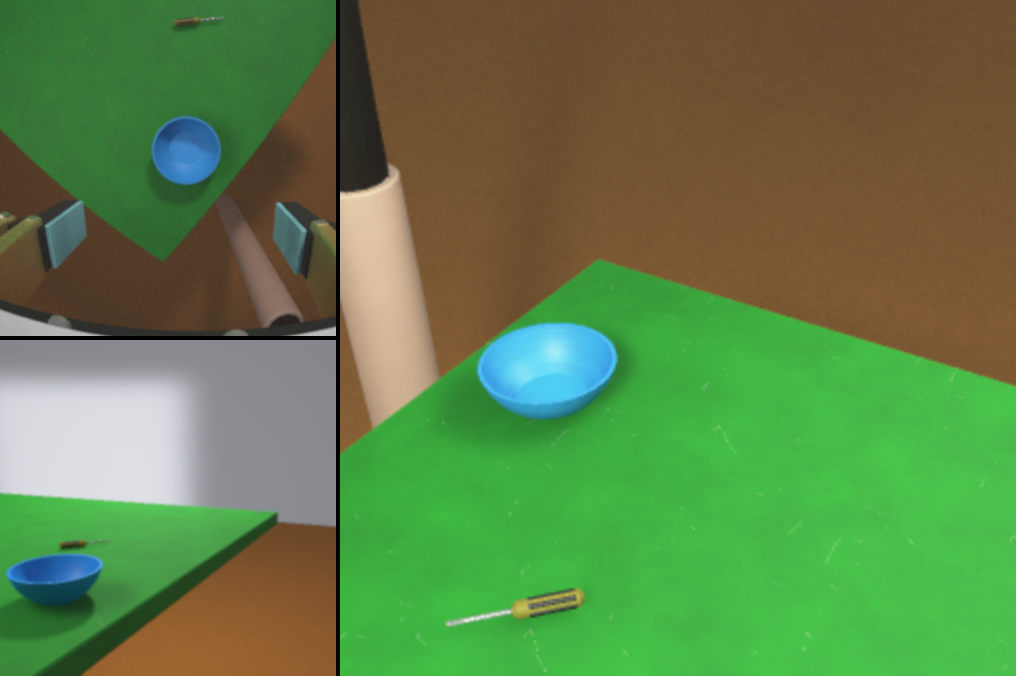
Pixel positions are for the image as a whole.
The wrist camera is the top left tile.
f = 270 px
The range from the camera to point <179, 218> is 0.470 m.
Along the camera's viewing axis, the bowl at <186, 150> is 0.443 m out.
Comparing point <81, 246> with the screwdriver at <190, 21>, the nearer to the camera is the screwdriver at <190, 21>.
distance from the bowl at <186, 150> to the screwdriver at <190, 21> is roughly 0.213 m
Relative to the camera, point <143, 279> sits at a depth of 1.501 m.
